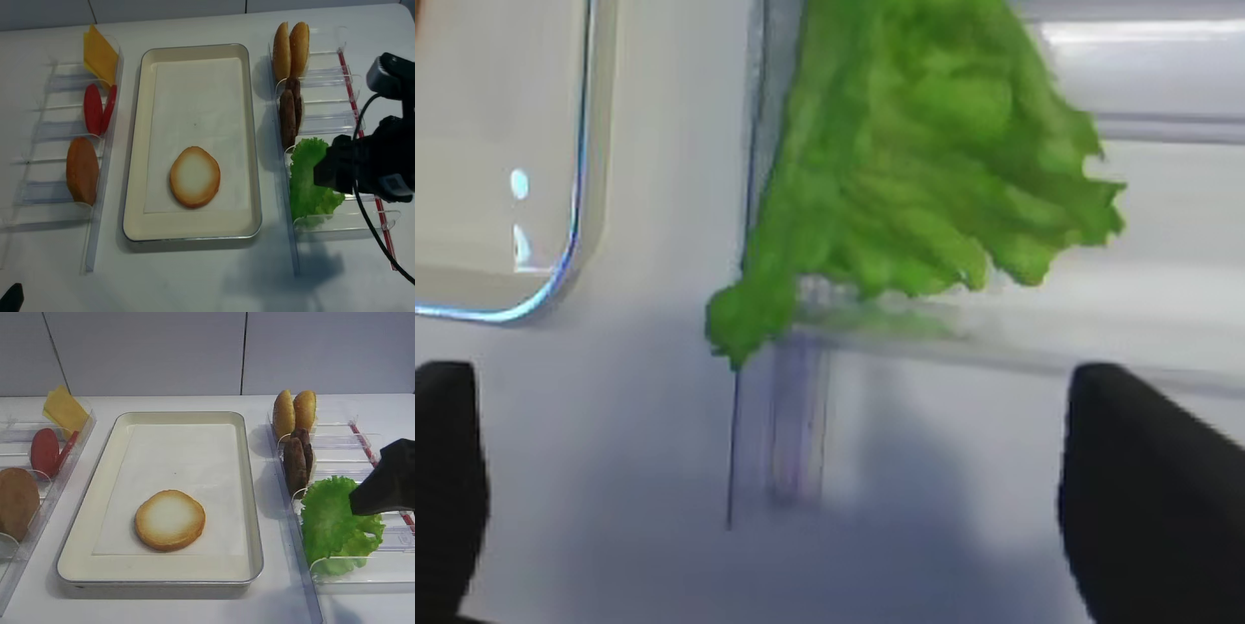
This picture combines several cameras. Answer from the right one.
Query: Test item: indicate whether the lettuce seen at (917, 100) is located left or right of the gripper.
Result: right
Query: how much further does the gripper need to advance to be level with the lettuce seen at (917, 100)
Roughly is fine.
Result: 7 cm
